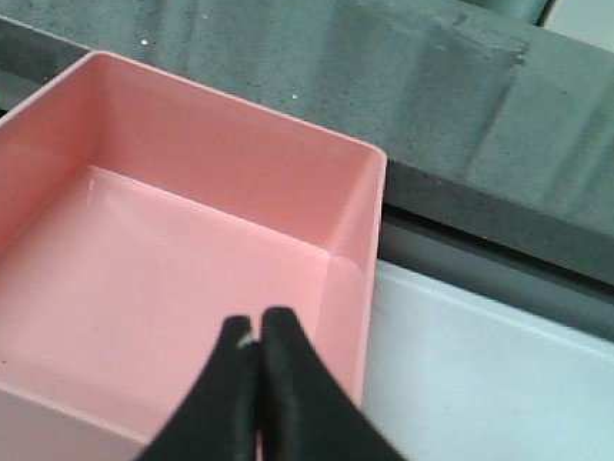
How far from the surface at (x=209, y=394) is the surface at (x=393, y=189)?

47.1 cm

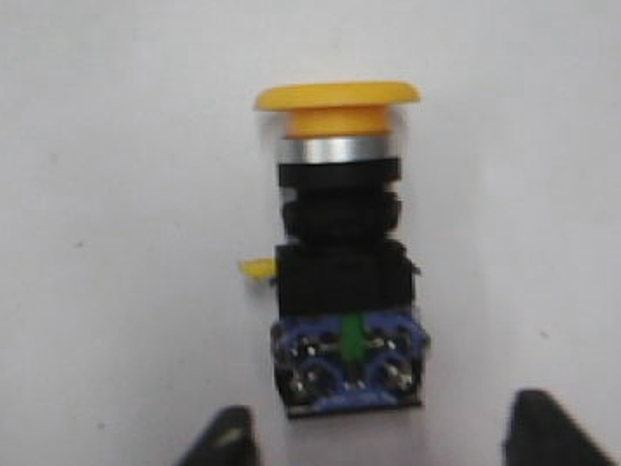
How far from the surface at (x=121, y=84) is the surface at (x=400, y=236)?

7.6 cm

